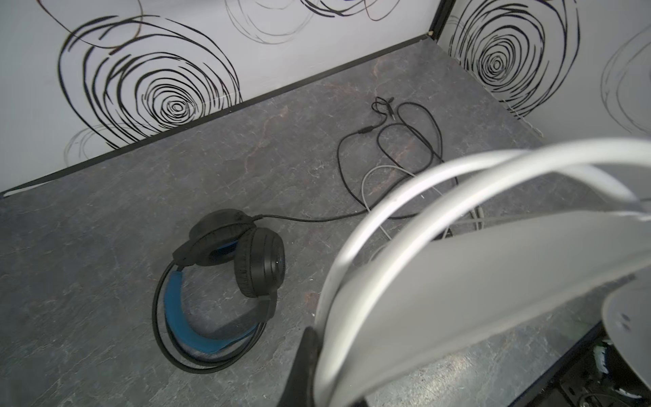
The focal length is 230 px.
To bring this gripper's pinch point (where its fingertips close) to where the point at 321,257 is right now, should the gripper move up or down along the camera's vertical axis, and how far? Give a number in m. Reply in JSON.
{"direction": "down", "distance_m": 0.036}

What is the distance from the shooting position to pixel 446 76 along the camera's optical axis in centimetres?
61.3

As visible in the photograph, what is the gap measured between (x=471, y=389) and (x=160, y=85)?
767 millimetres

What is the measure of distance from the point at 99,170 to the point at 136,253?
8.24 inches

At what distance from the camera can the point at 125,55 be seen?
413mm

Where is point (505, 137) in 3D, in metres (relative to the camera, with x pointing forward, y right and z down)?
(0.537, 0.432, -0.154)

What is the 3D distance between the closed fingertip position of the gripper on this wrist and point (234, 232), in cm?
27.6

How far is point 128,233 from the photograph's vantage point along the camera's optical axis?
16.66 inches

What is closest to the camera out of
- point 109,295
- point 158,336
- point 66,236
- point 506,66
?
point 158,336

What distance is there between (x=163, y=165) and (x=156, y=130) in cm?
11.6

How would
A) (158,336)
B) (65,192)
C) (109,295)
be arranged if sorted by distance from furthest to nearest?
(65,192) > (109,295) > (158,336)

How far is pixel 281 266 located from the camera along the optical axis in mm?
363

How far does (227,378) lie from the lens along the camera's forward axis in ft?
1.12

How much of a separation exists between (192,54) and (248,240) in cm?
39.5

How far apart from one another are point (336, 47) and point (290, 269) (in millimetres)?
540

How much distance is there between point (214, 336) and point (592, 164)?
0.44m

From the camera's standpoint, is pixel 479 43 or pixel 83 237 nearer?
pixel 83 237

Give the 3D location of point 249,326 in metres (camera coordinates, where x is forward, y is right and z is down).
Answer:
(0.370, -0.120, 0.182)

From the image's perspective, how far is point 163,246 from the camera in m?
0.42

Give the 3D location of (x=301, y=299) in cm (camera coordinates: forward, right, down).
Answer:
(38.8, -3.6, 14.8)

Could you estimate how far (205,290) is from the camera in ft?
1.28

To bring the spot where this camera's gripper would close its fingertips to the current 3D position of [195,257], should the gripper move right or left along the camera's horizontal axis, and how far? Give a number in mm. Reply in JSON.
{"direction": "left", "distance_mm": 192}

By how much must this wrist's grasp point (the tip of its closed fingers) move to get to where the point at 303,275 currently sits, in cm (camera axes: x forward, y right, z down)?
(30.9, -3.4, 6.3)

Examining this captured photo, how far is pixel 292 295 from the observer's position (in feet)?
1.28

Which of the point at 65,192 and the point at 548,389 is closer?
the point at 548,389

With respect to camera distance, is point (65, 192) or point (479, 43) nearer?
point (65, 192)

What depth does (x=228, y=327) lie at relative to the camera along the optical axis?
36.9cm
